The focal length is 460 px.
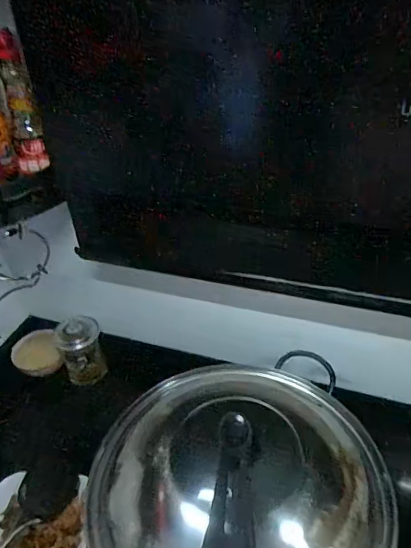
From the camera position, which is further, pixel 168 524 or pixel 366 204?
pixel 366 204

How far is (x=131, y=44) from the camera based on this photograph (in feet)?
2.14

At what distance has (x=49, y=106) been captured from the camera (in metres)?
0.65

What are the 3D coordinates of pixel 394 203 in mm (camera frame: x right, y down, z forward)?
(291, -108, 709)

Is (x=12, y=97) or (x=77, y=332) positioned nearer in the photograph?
(x=12, y=97)

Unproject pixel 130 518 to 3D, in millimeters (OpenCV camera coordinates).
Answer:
(-90, 293, 556)

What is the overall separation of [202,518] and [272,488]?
94 mm

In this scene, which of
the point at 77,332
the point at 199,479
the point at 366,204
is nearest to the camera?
the point at 199,479

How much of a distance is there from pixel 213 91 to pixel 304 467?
54.8cm

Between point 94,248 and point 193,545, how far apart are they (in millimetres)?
456

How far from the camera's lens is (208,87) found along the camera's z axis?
70.0 centimetres

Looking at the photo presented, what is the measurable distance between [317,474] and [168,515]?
0.19m

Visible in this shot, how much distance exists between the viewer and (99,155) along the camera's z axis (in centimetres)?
70.9

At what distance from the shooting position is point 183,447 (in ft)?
1.96

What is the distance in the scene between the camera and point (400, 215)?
71.0 centimetres

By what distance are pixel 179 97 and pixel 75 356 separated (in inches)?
20.58

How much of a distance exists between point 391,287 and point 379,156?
20.5cm

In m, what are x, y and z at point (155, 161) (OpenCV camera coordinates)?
(-0.080, -0.181, 0.735)

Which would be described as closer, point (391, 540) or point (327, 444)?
point (391, 540)

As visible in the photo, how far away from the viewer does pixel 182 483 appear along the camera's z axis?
22.91 inches

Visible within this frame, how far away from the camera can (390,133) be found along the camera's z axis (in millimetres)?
686

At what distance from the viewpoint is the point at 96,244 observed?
0.76m

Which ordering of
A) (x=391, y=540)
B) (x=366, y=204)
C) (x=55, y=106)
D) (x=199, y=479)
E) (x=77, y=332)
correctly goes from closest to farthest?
(x=391, y=540) < (x=199, y=479) < (x=55, y=106) < (x=366, y=204) < (x=77, y=332)
